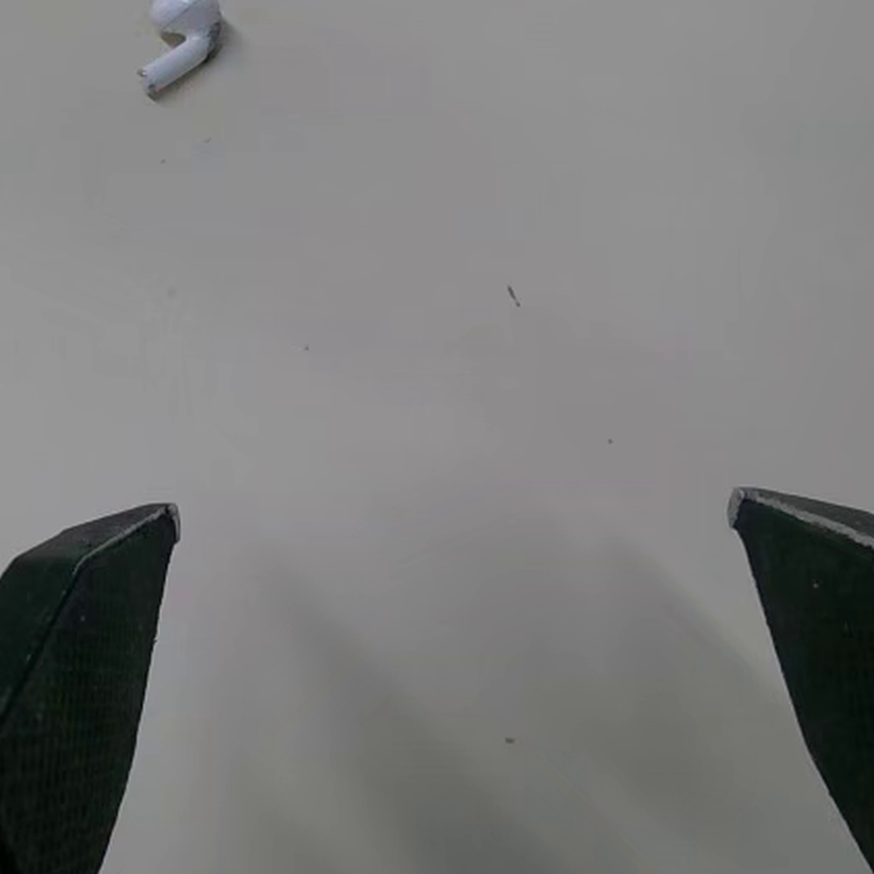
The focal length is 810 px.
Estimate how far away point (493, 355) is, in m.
0.173
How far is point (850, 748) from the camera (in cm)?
7.7
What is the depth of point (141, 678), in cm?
9.0
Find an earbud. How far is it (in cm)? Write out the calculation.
Location: (179, 27)
Edge pixels: (160, 36), (219, 46)
Span in pixels = √((219 - 160)² + (46 - 36)²) = 60 px
True span ≈ 1.5 cm
Distance from the camera = focal length · true span / span in pixels = 810 · 1.5 / 60 = 20.2 cm
